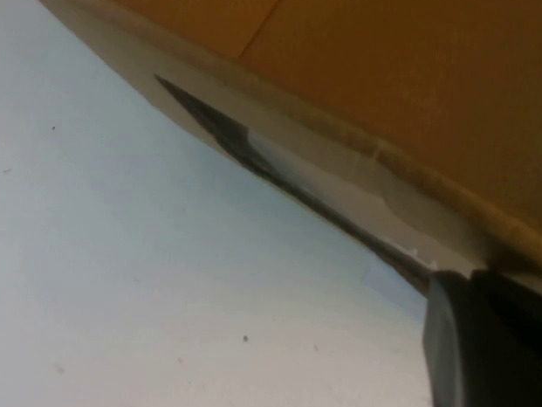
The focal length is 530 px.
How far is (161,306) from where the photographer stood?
369 millimetres

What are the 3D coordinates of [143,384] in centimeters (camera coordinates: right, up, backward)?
(-8.4, -12.0, -34.8)

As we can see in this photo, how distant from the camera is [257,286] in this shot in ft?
1.193

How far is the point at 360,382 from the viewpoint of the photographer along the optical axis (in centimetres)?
32.8

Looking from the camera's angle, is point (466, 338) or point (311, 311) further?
point (311, 311)

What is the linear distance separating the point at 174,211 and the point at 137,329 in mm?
90

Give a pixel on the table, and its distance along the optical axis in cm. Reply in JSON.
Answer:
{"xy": [124, 283], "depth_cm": 38.0}

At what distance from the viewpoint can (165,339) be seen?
358mm

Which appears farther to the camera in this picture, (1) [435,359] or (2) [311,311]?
(2) [311,311]

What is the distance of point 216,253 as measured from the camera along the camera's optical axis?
14.89 inches

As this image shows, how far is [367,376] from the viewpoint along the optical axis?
0.328 m

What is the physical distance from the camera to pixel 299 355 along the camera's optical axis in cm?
34.0

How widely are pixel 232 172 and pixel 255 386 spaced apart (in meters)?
0.157

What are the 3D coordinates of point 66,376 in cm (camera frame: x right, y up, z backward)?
(-13.9, -11.8, -35.8)

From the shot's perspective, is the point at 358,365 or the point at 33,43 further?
the point at 33,43

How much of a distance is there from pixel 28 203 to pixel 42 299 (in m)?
0.084

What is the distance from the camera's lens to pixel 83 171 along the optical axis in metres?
0.426

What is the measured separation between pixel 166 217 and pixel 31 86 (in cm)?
19.3
